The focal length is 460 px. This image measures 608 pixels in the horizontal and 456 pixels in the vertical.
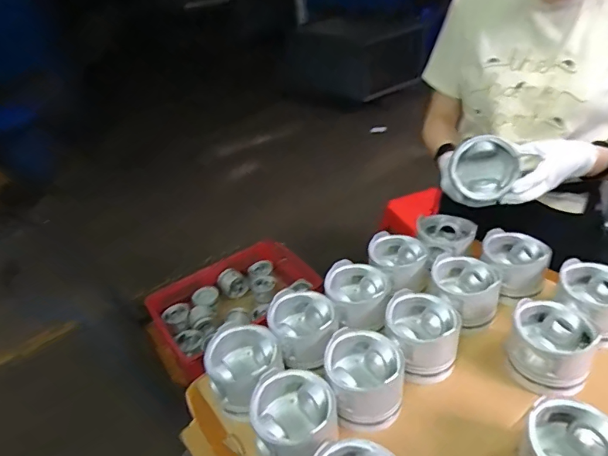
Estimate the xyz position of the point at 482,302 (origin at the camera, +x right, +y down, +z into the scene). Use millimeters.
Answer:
(272, 114, 699)

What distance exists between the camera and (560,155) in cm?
73.9

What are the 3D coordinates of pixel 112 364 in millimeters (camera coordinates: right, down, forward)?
(-745, 531, 1789)

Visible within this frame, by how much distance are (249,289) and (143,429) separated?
678 millimetres

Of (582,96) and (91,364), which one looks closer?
(582,96)

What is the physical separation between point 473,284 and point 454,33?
1.785ft

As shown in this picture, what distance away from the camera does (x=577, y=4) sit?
0.793m

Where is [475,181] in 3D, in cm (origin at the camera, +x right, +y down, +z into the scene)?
(29.4, -8.0, 78.6)

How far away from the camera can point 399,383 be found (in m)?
0.590

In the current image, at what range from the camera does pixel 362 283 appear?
0.764m

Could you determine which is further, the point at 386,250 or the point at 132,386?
the point at 132,386

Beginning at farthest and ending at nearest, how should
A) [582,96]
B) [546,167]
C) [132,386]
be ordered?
[132,386], [582,96], [546,167]

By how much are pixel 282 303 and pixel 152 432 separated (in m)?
1.392

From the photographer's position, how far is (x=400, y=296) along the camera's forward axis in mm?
685

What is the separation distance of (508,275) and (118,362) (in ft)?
5.134

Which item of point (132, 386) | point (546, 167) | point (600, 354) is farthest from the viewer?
point (132, 386)

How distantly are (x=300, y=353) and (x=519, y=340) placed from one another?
0.306 m

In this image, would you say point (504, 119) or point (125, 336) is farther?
point (125, 336)

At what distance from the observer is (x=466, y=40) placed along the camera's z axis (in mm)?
943

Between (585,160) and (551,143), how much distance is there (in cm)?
6.6

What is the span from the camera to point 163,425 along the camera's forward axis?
71.13 inches

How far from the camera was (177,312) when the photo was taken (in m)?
1.788

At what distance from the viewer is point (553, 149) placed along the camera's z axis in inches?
29.28
